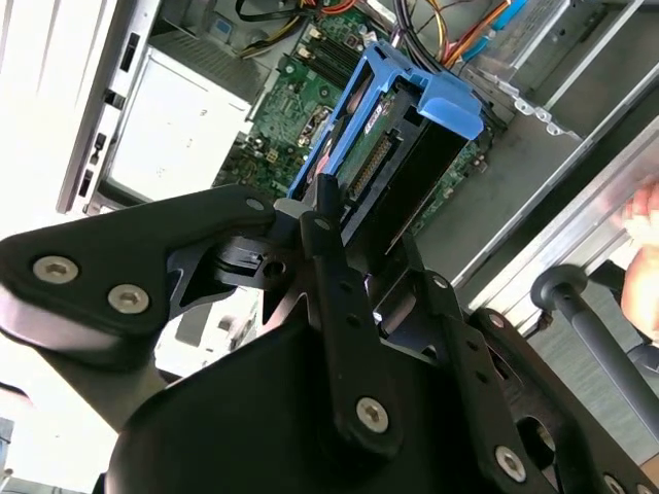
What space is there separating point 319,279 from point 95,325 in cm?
4.4

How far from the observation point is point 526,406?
3.97 inches

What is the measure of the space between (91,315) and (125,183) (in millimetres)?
307

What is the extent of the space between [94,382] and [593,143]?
1.185ft

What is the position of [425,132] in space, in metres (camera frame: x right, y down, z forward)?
(0.029, -0.034, 0.123)

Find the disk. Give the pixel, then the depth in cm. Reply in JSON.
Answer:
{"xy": [386, 154], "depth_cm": 13.1}

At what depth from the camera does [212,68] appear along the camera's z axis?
0.319 m

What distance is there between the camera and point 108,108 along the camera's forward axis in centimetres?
29.1

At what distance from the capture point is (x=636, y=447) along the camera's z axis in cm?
233.6

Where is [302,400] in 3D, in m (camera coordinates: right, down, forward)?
(-0.005, 0.027, 0.070)

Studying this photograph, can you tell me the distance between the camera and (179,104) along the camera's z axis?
0.984ft

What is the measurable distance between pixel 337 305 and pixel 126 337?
4.0 cm

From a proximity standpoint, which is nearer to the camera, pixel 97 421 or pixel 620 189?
pixel 97 421

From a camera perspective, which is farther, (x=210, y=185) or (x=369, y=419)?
(x=210, y=185)

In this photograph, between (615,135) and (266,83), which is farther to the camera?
(266,83)

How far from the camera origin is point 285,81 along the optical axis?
427mm

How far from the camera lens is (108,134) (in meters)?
0.302

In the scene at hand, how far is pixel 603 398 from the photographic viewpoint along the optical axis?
6.908 ft
